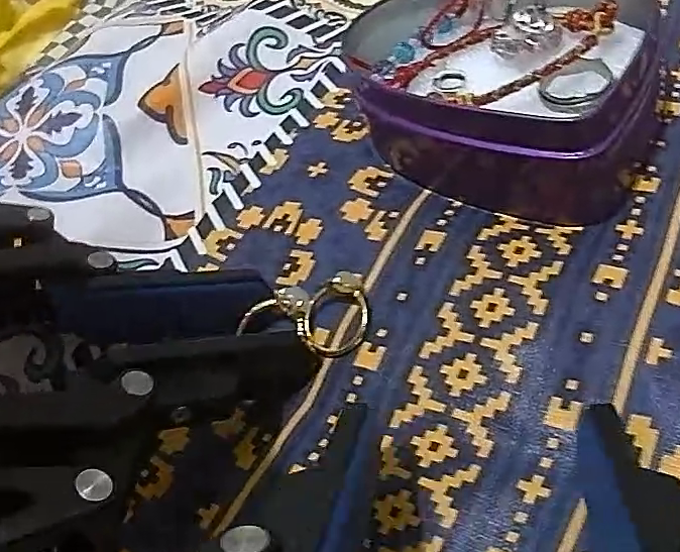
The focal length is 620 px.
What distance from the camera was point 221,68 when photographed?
242mm

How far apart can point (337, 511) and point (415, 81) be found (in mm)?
137

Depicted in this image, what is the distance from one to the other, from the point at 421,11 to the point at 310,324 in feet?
0.368

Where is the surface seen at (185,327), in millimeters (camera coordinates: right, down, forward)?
(-41, 13, 160)

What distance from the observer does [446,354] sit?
0.471 ft

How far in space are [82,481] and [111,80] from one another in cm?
19.3

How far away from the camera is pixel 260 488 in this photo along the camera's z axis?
5.47 inches

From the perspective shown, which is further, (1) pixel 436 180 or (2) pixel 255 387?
(1) pixel 436 180

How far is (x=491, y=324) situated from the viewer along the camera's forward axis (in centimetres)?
14.3

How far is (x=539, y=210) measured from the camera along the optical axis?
0.509 ft

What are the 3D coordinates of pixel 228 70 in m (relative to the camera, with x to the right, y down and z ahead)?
(-0.048, -0.082, 0.242)

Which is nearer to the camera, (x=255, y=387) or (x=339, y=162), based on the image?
(x=255, y=387)

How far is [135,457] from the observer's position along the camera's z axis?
0.364 feet

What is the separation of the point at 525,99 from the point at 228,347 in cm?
10.1

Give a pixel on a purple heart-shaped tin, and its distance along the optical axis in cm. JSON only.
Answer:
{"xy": [522, 168], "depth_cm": 14.7}

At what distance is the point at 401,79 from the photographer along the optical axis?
0.608ft

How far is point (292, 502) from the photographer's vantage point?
3.64 inches

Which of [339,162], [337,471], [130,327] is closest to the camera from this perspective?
[337,471]
